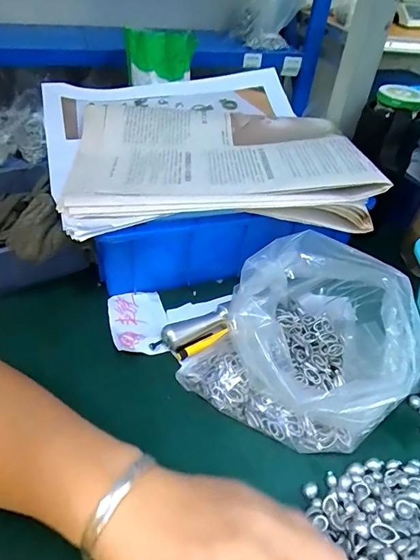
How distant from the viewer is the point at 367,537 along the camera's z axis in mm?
259

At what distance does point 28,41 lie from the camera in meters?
1.96

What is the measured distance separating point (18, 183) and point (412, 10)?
1.86 m

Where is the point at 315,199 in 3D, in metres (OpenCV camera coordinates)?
(0.091, -0.069, 0.366)

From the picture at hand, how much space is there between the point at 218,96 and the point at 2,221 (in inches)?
11.78

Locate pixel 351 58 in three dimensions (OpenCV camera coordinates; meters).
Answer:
(0.153, -0.240, 0.458)

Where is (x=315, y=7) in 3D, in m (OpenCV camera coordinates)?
(0.391, -1.010, 1.571)

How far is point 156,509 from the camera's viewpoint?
204 millimetres

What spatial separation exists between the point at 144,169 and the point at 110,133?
79 mm

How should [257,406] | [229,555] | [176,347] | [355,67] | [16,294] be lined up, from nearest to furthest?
[229,555], [257,406], [176,347], [16,294], [355,67]

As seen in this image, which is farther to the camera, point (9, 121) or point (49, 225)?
point (9, 121)

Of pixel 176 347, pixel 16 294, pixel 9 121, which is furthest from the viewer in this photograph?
pixel 9 121

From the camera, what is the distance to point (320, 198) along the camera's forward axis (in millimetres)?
366

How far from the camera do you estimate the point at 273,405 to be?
1.063ft

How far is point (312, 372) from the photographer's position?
0.34 metres

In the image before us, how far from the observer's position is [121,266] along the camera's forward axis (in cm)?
38.9

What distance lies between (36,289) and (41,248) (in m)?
0.07

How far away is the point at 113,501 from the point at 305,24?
1.95 m

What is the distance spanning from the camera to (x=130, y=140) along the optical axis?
1.453 feet

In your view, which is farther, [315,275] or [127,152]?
[127,152]

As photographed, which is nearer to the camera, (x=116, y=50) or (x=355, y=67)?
(x=355, y=67)

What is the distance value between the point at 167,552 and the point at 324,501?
0.14 m

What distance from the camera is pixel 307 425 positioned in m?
0.32
